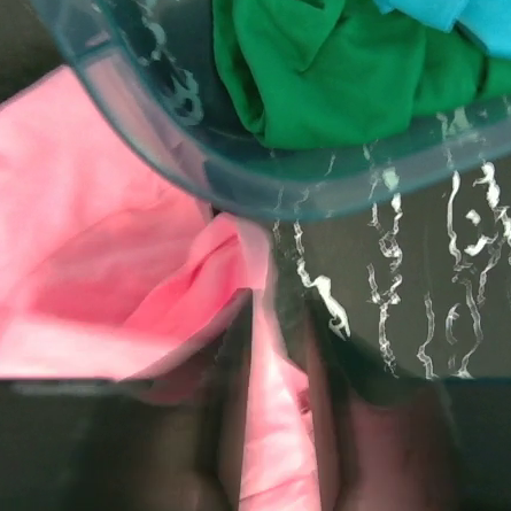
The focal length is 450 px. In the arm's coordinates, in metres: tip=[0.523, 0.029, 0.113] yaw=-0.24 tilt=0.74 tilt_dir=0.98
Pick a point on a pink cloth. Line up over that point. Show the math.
Pink cloth: pixel (62, 262)
Going straight down, the gripper lands at: (236, 262)
Offset right in the image: about -0.078 m
Offset up in the image: about 0.002 m
Image right, in the arm's axes = (cos(yaw), sin(yaw)) = (cos(-0.24), sin(-0.24)) = (0.971, -0.238)
Image up, in the arm's axes = (-sin(yaw), cos(yaw)) = (0.238, 0.971)
Move = offset right * image right + offset up * image up = -0.078 * (0.971, -0.238) + 0.002 * (0.238, 0.971) = (-0.075, 0.021) m
New position = tip + move = (0.523, 0.029) + (-0.075, 0.021) = (0.448, 0.050) m
Distance to move = sqrt((-0.075)^2 + 0.021^2) = 0.078 m
Lined up already (within 0.02 m)? 0.078 >= 0.02, so no
